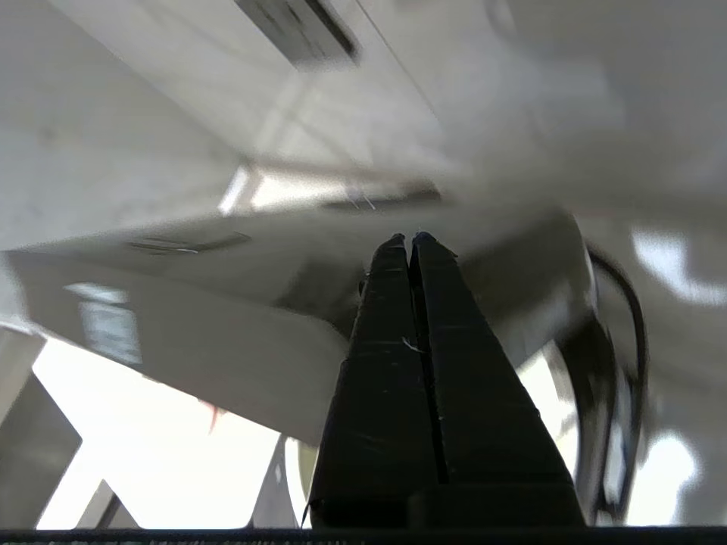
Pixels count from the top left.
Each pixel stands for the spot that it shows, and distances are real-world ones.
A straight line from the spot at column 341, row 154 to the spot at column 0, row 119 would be 44.0 cm long.
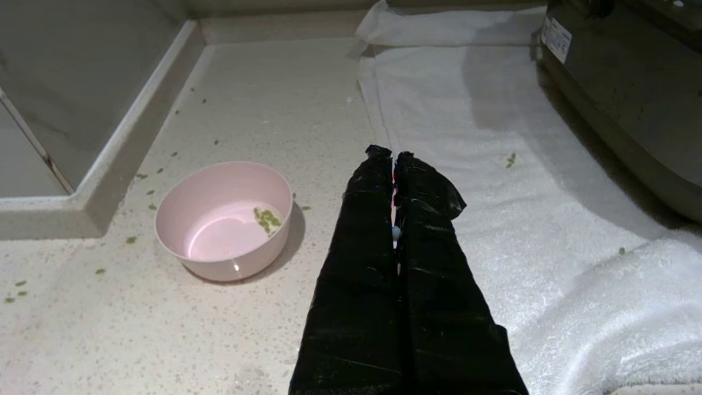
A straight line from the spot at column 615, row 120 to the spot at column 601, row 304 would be 16.5 cm long.
